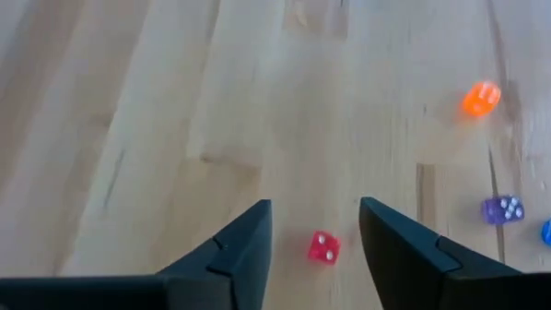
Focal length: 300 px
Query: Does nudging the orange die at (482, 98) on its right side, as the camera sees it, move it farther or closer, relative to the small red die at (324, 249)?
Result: Closer.
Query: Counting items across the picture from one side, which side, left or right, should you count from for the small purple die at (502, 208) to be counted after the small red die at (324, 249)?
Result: Left.
